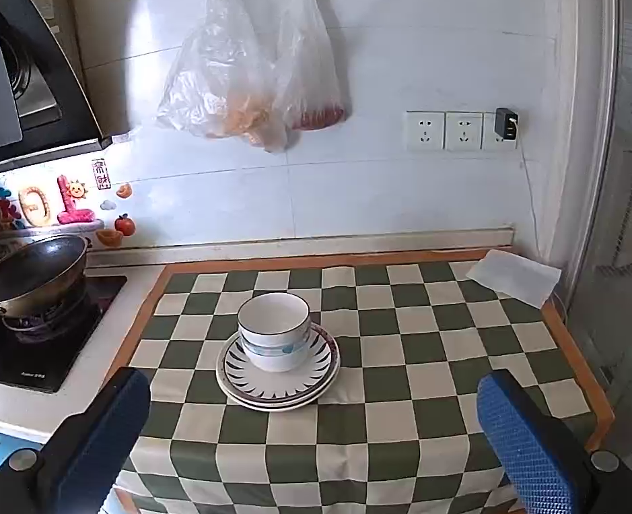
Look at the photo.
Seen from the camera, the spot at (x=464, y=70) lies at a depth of 76 centimetres.
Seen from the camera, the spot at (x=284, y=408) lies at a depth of 59 centimetres.
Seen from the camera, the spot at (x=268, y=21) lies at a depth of 71 centimetres.
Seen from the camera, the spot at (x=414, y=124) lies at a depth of 83 centimetres.
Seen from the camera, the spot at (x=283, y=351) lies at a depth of 61 centimetres.
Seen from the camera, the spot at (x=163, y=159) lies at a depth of 89 centimetres.
